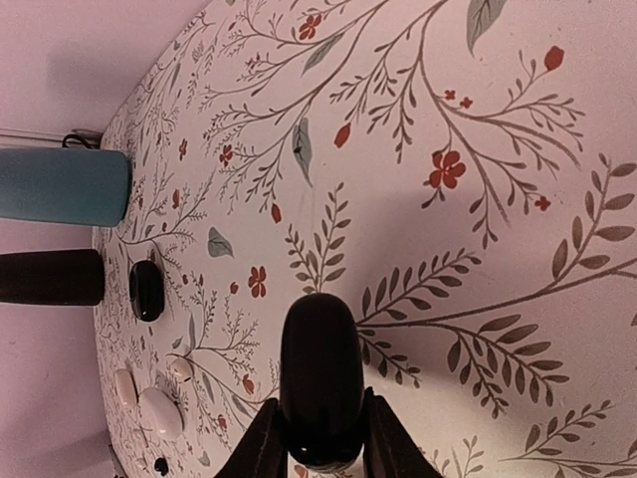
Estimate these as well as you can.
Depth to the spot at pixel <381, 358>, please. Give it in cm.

Estimated at 11.6 centimeters.

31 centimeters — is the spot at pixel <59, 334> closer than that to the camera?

nope

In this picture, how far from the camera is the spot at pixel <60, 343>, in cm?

Approximately 58.1 centimeters.

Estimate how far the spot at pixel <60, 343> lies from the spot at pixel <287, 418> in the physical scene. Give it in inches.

~30.8 inches

